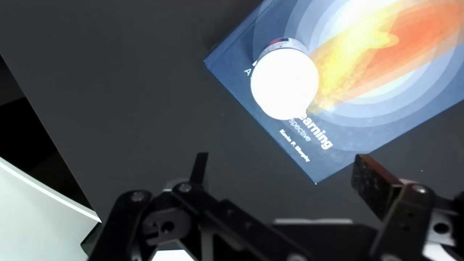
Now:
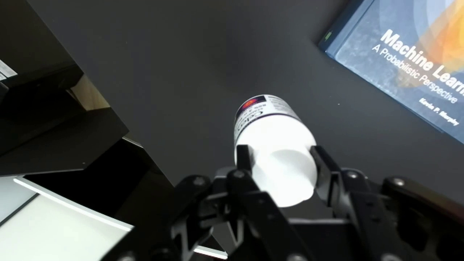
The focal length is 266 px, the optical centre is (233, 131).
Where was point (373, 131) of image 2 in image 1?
[250, 148]
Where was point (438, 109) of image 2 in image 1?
[294, 143]
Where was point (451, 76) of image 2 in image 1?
[307, 116]
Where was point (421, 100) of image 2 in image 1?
[281, 131]
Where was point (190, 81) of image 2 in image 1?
[84, 51]
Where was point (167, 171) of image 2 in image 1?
[54, 135]
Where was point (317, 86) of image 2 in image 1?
[205, 92]
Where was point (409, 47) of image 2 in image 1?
hidden
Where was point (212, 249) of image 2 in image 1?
hidden
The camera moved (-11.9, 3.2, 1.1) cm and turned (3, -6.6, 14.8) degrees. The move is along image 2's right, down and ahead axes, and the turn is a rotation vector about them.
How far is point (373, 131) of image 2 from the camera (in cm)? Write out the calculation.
Same point in image 1: (250, 148)
Lens distortion: small
With the camera's turn undone = (250, 148) rotated by (-3, 6.6, -14.8) degrees = (287, 153)
Parallax in x = 287 − 373 = -86 px
Pixels from centre = 287 − 233 = 54 px
Depth = (focal length × move right − pixels from centre × move ahead) ÷ parallax = (266 × (-11.9) − 54 × 1.1) ÷ (-86) = (-3165.4 − 59.4) ÷ (-86) = -3224.8 ÷ (-86) = 37.5 cm
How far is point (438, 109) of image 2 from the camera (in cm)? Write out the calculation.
Same point in image 1: (294, 143)
Lens distortion: small
With the camera's turn undone = (294, 143) rotated by (-3, 6.6, -14.8) degrees = (330, 137)
Parallax in x = 330 − 438 = -108 px
Pixels from centre = 330 − 233 = 97 px
Depth = (focal length × move right − pixels from centre × move ahead) ÷ parallax = (266 × (-11.9) − 97 × 1.1) ÷ (-108) = (-3165.4 − 106.7) ÷ (-108) = -3272.1 ÷ (-108) = 30.3 cm
